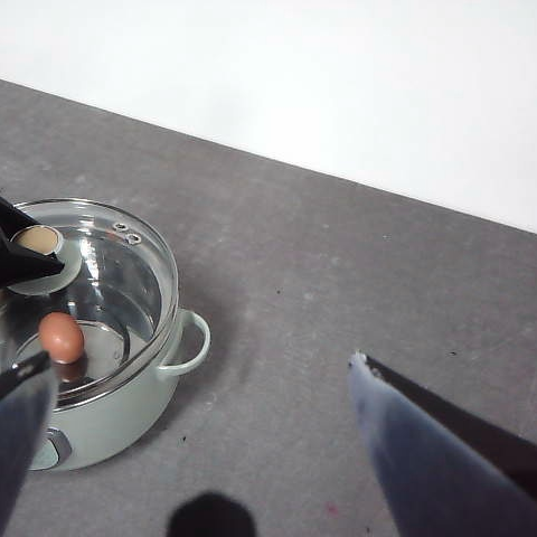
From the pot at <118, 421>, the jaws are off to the right as seen in the photo.
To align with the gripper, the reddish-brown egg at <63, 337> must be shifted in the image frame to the right.
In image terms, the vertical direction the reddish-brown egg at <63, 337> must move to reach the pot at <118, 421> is down.
